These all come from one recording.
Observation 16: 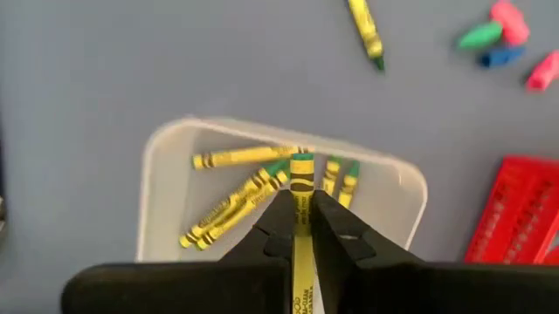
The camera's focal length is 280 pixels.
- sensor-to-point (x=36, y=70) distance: 16.3 centimetres
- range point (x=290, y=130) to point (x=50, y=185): 16.0 centimetres
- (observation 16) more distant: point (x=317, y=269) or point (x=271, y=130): point (x=271, y=130)
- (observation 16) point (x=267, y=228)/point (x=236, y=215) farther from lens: point (x=236, y=215)
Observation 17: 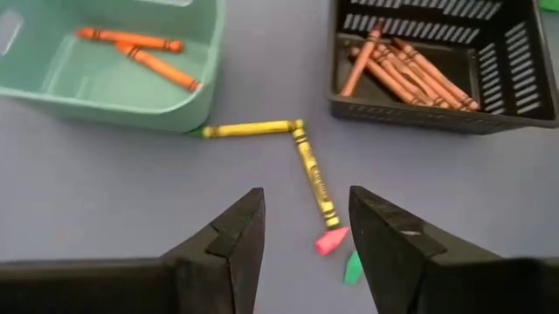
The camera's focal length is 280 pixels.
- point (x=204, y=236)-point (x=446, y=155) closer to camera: point (x=204, y=236)
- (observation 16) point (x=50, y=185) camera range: 18.3 centimetres
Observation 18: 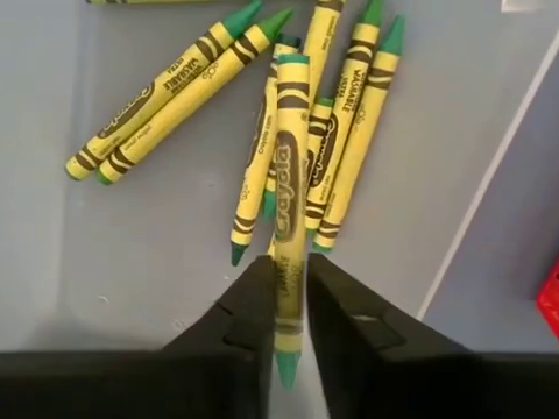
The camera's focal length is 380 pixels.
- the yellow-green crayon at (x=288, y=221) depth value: 10.1 centimetres
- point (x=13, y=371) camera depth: 3.3 centimetres
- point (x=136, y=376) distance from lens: 3.4 centimetres
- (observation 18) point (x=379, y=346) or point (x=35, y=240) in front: point (x=379, y=346)
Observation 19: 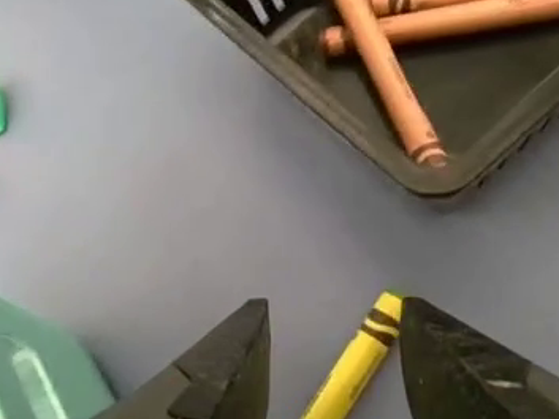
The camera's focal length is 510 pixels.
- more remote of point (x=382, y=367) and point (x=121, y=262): point (x=121, y=262)
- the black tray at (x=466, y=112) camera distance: 14.2 centimetres
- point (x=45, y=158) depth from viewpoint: 19.0 centimetres
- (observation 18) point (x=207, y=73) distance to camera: 12.9 centimetres
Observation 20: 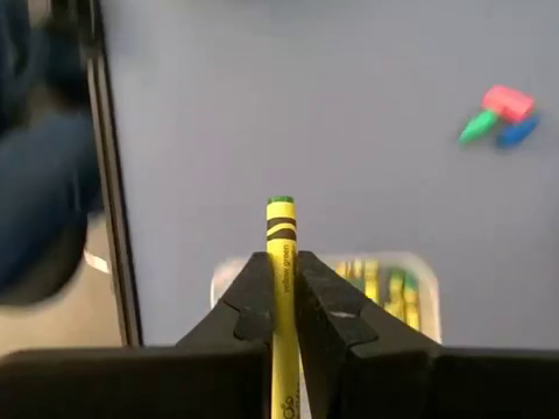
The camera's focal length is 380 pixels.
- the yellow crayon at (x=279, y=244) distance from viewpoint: 10.2 centimetres
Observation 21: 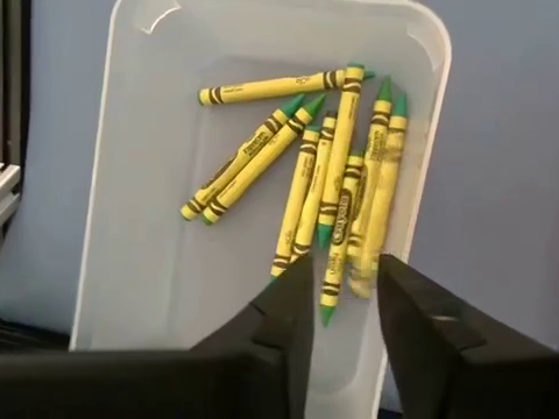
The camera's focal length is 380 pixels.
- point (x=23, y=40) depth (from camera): 23.9 centimetres
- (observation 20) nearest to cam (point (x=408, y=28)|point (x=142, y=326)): point (x=408, y=28)
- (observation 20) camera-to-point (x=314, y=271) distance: 9.0 centimetres
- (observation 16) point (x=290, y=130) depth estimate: 18.3 centimetres
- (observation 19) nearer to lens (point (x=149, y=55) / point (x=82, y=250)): point (x=82, y=250)
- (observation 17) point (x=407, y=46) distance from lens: 24.3 centimetres
